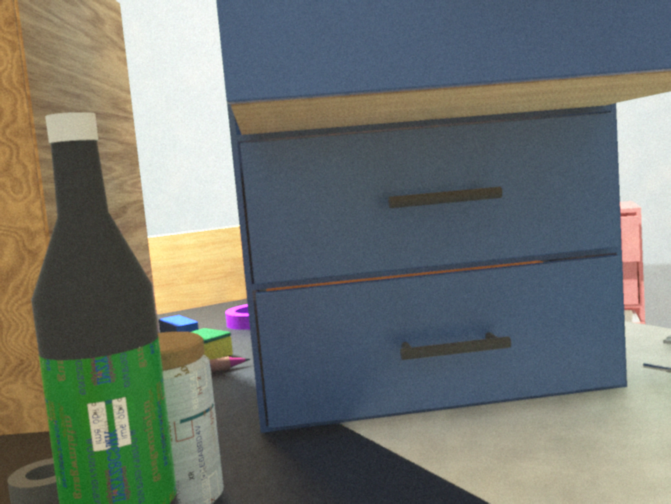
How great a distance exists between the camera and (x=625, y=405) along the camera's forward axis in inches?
26.50

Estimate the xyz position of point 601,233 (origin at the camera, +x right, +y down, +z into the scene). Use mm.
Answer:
(266, -19, 690)

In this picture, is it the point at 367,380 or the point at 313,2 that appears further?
the point at 367,380

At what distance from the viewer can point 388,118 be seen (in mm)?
600

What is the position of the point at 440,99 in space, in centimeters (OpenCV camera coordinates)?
(7.1, -10.3, 46.6)

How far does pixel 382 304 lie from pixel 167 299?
80.4cm

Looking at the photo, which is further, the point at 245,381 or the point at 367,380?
the point at 245,381

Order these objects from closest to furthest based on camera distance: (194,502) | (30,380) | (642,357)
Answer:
(194,502) < (30,380) < (642,357)

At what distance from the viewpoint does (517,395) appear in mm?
698

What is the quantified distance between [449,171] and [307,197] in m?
0.139

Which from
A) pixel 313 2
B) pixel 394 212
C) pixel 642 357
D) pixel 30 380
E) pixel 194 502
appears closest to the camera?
pixel 313 2

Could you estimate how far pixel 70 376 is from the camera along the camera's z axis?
1.396ft

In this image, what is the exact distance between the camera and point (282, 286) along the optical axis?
0.672 meters

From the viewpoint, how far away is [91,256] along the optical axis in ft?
1.408

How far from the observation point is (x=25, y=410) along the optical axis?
74.2 cm

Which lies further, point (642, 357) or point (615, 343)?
point (642, 357)

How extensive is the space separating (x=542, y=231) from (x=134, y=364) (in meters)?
0.423

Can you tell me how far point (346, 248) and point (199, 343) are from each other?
191mm

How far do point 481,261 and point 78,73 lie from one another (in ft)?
1.760

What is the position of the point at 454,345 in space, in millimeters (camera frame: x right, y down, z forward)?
(112, 88, 650)

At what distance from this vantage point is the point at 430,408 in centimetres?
69.0

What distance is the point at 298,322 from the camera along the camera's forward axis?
665 mm

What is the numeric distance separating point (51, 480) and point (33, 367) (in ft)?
0.658
